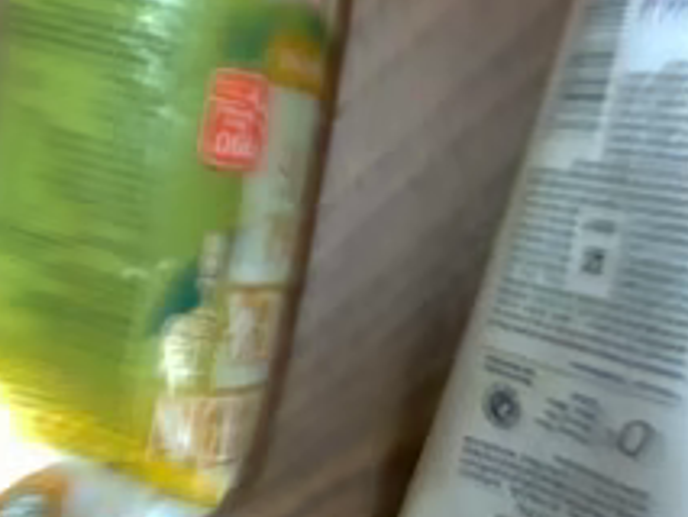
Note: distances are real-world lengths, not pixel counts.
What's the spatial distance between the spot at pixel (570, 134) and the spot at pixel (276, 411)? Looks like 8.2 centimeters.
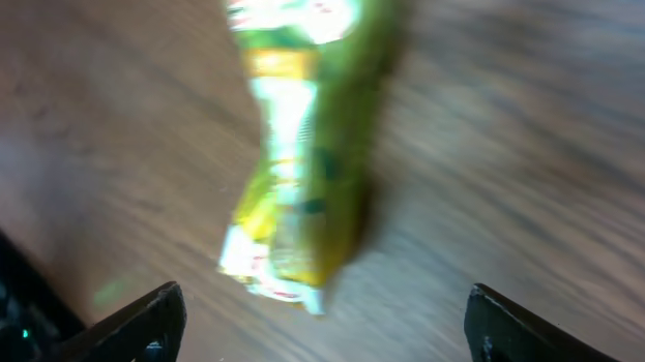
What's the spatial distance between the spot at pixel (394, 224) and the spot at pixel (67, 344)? Looks like 12.1 centimeters.
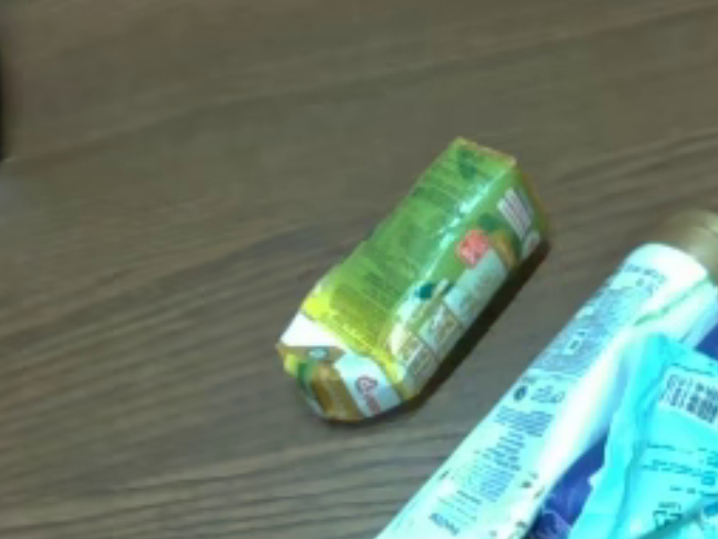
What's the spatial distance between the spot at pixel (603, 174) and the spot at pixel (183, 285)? Looks like 21.9 centimeters.
